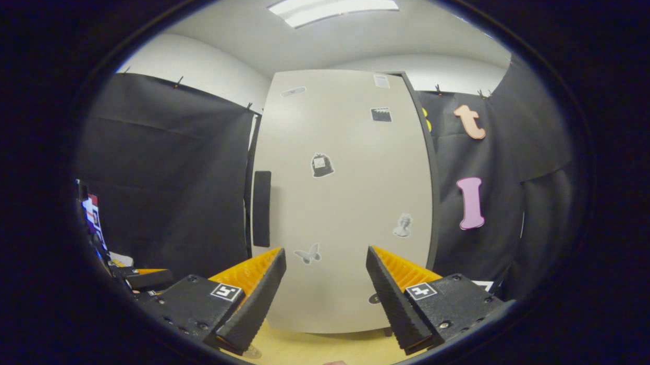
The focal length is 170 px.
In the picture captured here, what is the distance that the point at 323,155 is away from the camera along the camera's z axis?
1.078 feet

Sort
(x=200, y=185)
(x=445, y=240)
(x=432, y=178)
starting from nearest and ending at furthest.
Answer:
1. (x=432, y=178)
2. (x=445, y=240)
3. (x=200, y=185)

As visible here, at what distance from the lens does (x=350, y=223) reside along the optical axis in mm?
299

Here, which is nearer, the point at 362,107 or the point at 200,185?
the point at 362,107

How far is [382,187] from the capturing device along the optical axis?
0.999 feet

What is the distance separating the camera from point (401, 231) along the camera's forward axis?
0.929 feet

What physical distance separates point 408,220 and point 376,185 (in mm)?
102

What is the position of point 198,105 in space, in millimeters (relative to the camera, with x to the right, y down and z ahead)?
(-972, -680, 892)

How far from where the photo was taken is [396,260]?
0.372 ft

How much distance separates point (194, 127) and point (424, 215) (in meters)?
1.326

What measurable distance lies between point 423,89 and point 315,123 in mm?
1103

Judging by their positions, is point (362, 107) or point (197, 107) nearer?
point (362, 107)

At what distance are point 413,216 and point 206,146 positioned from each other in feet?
3.734

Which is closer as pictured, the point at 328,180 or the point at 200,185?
the point at 328,180

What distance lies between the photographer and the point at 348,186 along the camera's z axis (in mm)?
312

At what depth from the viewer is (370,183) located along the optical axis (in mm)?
309

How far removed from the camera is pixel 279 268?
0.421 ft

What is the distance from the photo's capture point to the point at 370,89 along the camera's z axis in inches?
13.70

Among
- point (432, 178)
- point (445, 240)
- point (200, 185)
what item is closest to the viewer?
point (432, 178)

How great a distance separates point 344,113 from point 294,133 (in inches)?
4.86

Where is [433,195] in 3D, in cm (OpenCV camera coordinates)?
(21.9, 2.9, 28.6)

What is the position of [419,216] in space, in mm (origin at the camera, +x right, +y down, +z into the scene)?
(185, 74, 284)

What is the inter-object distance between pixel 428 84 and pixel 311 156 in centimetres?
123.0
